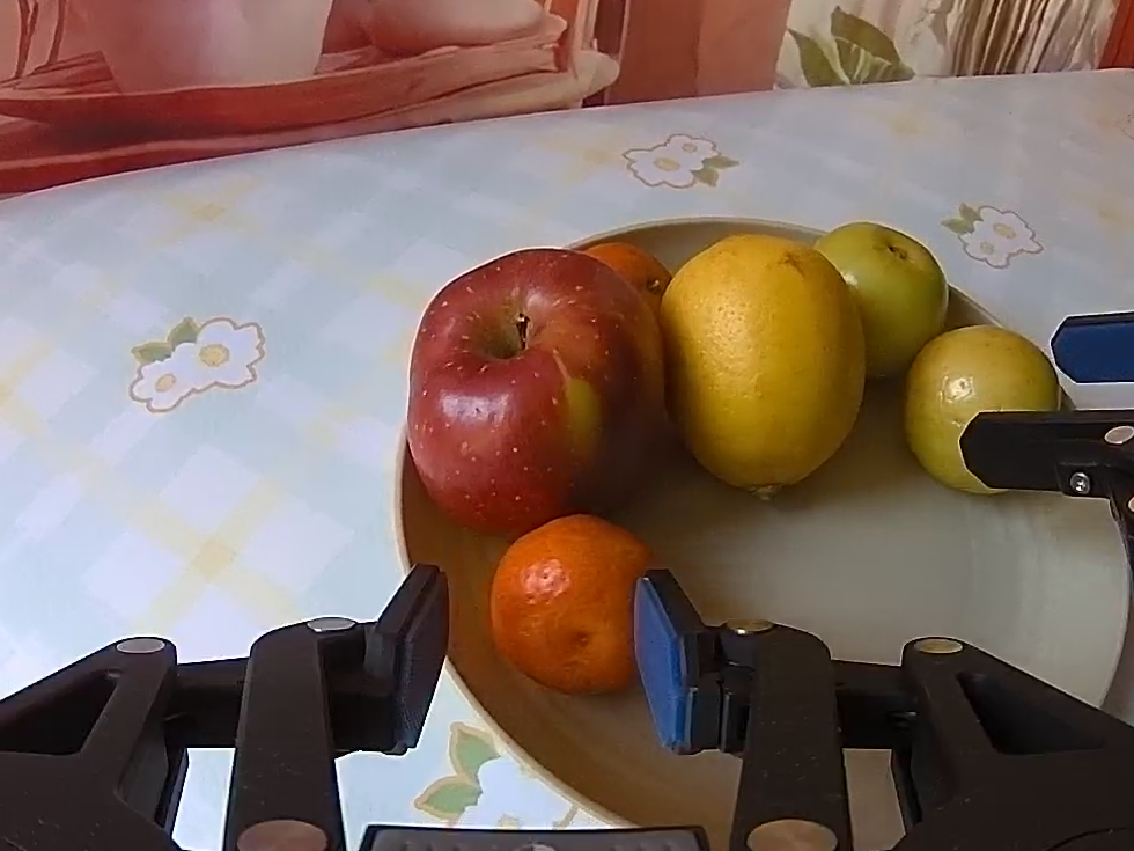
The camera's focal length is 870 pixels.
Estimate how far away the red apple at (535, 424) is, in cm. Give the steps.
Actual size ≈ 6.4 cm
Edges: (535, 249), (535, 526)
Size in pixels = 526 - 249 = 277 px
Distance from the camera = focal length × actual size / size in pixels = 870 × 6.4 / 277 = 20.1 cm
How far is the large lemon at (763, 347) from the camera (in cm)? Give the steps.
Actual size ≈ 6.2 cm
Edges: (751, 235), (779, 486)
Size in pixels = √((779 - 751)² + (486 - 235)²) = 253 px
Distance from the camera = focal length × actual size / size in pixels = 870 × 6.2 / 253 = 21.3 cm
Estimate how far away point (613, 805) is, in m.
0.160
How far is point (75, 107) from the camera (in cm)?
40.0
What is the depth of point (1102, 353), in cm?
20.1
